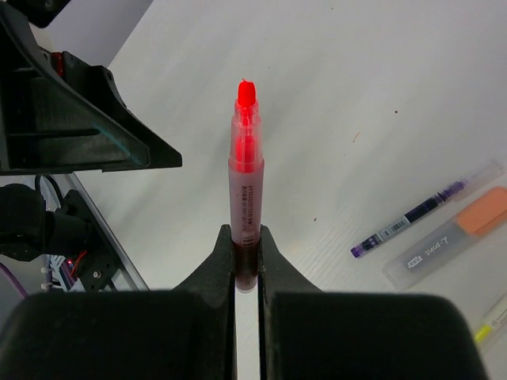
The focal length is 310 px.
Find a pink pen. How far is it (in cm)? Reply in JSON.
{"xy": [245, 160], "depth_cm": 8.7}
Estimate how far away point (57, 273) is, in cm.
50.5
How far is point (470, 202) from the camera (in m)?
0.261
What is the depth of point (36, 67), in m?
0.181
